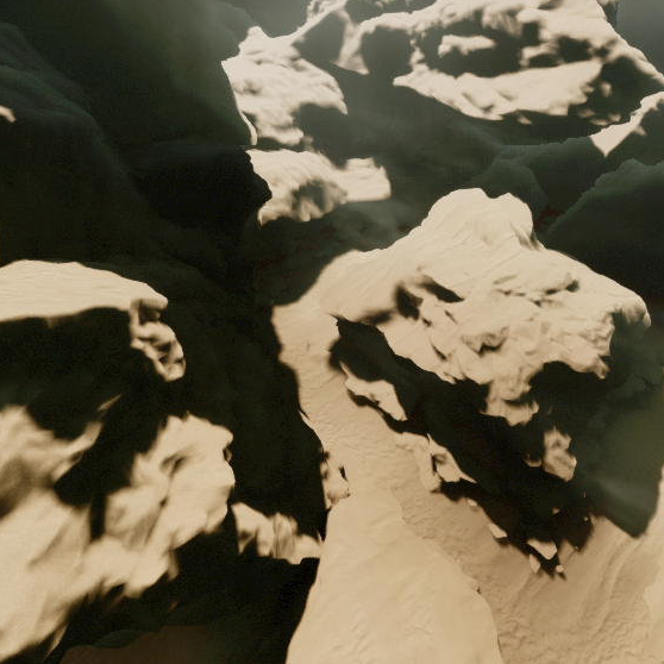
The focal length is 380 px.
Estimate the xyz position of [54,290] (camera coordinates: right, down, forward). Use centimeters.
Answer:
(-618, -93, 857)

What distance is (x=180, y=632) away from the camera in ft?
43.9

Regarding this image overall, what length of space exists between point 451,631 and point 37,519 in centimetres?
1021

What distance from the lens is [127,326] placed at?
29.6ft

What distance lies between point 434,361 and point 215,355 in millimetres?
10699

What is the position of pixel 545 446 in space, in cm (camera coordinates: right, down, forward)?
(936, 499, 1670)

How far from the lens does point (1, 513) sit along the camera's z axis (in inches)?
264

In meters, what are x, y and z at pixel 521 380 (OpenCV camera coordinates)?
(8.60, 2.15, 17.16)

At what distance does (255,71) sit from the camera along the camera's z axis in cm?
3837

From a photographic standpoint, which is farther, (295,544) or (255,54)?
(255,54)

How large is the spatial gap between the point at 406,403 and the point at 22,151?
17.8 m

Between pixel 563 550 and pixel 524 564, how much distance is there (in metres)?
1.87

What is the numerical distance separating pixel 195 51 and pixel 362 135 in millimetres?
27129

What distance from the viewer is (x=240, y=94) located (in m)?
35.6

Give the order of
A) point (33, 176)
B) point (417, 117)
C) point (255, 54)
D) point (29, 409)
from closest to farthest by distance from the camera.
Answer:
point (29, 409)
point (33, 176)
point (417, 117)
point (255, 54)

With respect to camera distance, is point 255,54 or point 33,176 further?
point 255,54

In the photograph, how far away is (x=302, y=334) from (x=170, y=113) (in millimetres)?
14827

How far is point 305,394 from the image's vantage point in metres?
21.1

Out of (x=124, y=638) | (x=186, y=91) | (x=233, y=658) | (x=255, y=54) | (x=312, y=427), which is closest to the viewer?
(x=124, y=638)

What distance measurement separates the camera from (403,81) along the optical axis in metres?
37.6

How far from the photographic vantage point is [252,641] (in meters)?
13.1

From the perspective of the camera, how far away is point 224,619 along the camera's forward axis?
13.1 m

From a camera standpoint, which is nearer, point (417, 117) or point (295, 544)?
point (295, 544)
